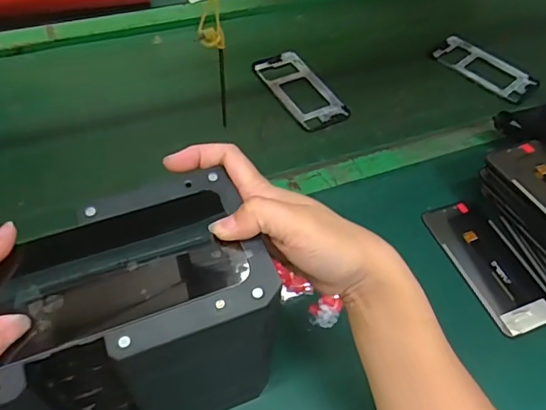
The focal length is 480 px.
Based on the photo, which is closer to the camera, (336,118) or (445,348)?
(445,348)

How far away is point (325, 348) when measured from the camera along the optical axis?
1.461ft

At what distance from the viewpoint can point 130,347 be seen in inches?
10.21

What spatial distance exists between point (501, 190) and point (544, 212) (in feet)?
0.188

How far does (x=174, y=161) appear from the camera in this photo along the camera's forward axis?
33.3 centimetres

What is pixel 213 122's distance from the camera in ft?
2.097

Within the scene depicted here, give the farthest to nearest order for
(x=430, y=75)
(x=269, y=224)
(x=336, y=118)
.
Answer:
(x=430, y=75)
(x=336, y=118)
(x=269, y=224)

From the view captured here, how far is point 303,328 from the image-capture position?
0.453m

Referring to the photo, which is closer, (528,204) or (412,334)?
(412,334)

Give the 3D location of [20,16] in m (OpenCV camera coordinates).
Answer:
(-0.400, -0.298, 0.760)

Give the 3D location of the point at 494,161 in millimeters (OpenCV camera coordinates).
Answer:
(235, -46, 510)

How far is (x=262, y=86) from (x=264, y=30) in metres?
0.156

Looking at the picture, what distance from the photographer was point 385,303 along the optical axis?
319 mm

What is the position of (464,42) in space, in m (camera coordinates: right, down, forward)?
(0.309, -0.263, 0.778)

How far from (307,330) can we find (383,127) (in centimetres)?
32.8

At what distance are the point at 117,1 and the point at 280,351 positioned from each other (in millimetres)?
638

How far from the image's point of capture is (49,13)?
2.545 feet

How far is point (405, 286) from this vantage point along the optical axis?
12.49 inches

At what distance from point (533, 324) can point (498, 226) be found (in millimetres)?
118

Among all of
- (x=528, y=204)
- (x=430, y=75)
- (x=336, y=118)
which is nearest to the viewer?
(x=528, y=204)

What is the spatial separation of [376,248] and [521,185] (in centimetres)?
25.7

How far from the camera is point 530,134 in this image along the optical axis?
57.4 cm
